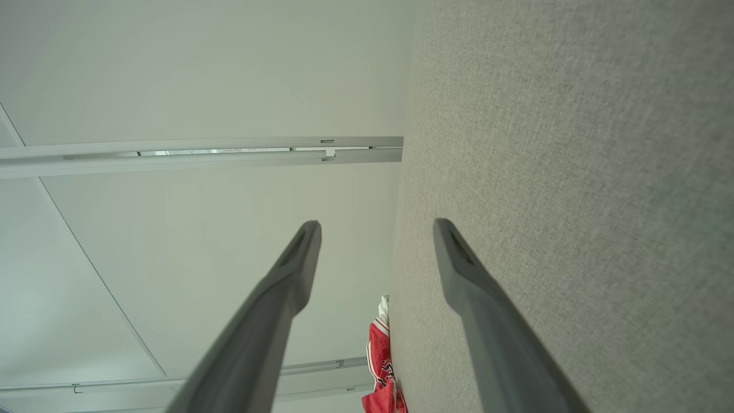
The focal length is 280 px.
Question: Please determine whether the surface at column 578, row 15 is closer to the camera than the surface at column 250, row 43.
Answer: Yes

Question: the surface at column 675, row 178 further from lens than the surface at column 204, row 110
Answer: No

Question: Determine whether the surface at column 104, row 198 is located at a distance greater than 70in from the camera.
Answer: No

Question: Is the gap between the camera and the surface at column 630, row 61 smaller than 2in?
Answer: No

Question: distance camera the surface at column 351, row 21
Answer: Its depth is about 24.8in.

